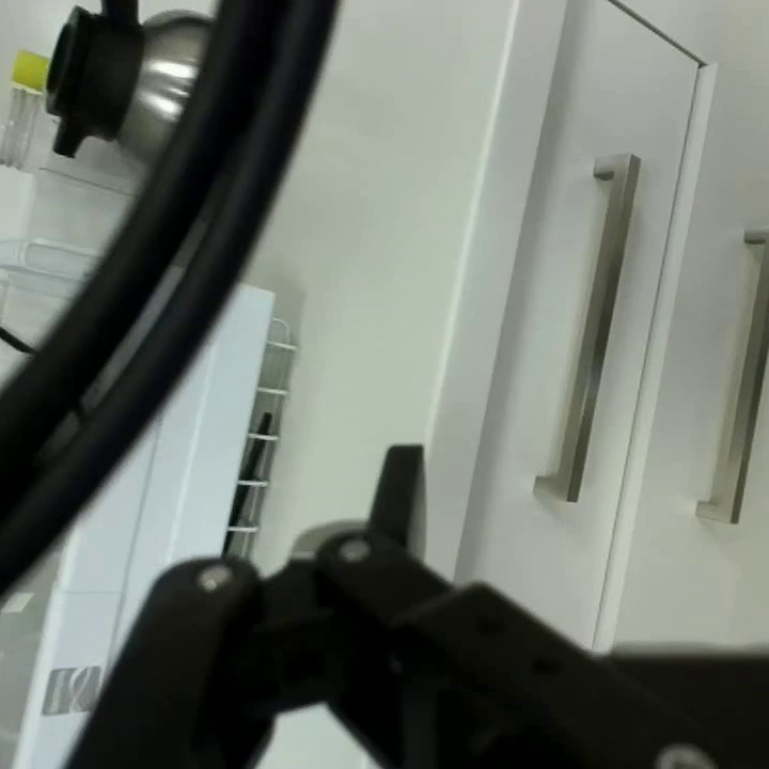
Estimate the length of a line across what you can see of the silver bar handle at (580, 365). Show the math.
Real size ≈ 23.9 cm
Endpoints: (557, 496), (619, 154)
Size in the image = √((619 - 557)² + (496 - 154)²) = 348 px
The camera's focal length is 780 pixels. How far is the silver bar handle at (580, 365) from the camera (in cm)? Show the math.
Distance from the camera = focal length × real size / size in the image = 780 × 23.9 / 348 = 53.6 cm
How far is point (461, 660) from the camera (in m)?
0.085
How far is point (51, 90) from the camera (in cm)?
65.8
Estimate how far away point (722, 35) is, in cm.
63.1
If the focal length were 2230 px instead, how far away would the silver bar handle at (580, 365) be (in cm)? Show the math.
Distance from the camera = focal length × real size / size in the image = 2230 × 23.9 / 348 = 153.2 cm
